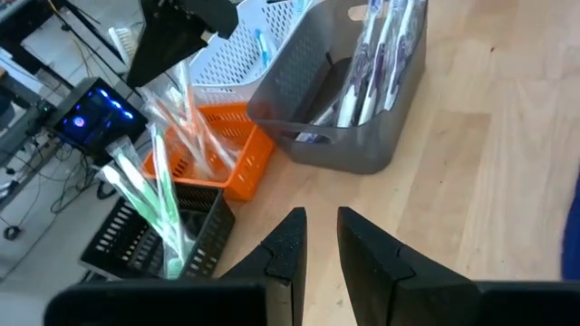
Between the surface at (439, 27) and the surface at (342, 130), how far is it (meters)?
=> 0.247 m
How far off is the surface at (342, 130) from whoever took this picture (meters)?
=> 0.232 m
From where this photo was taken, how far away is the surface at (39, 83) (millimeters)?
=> 2349 mm
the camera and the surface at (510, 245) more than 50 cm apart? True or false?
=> False
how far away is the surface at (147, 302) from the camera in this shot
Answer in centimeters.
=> 3.6 cm
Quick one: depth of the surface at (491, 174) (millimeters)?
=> 242 mm
